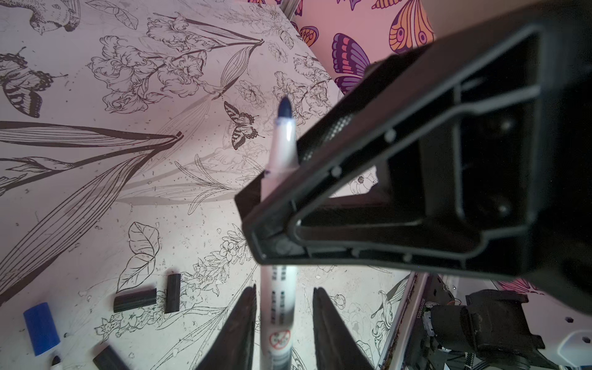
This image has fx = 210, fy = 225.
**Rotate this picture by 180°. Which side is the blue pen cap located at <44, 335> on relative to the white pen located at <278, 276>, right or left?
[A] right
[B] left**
A

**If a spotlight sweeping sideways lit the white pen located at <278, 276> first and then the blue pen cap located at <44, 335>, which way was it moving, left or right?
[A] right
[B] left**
B

